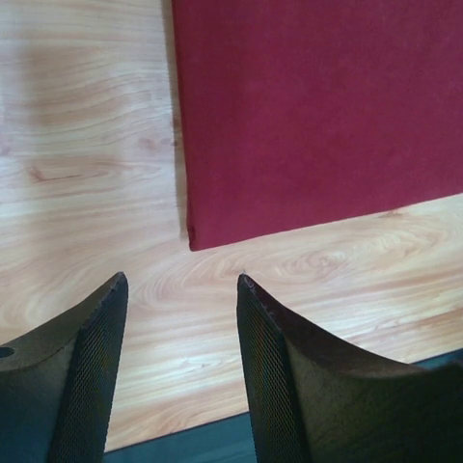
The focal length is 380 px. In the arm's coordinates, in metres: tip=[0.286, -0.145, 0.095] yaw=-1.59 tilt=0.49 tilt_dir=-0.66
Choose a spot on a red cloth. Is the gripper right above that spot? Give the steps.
Red cloth: pixel (328, 110)
Where the gripper would land: (137, 205)
Gap right in the image ≈ 0.119 m
Gap up in the image ≈ 0.050 m
Image right, in the arm's axes = (cos(yaw), sin(yaw)) = (cos(-1.59), sin(-1.59)) = (-0.019, -1.000)
Image up, in the arm's axes = (-sin(yaw), cos(yaw)) = (1.000, -0.019)
Move = gap right · image right + gap up · image up = 0.119 · (-0.019, -1.000) + 0.050 · (1.000, -0.019) = (0.048, -0.120) m
Goal = tip + move = (0.286, -0.145) + (0.048, -0.120) = (0.334, -0.265) m
Length of the move = √(0.048² + (-0.120)²) = 0.129 m
Lined up (within 0.02 m)? 0.129 ≥ 0.02, so no
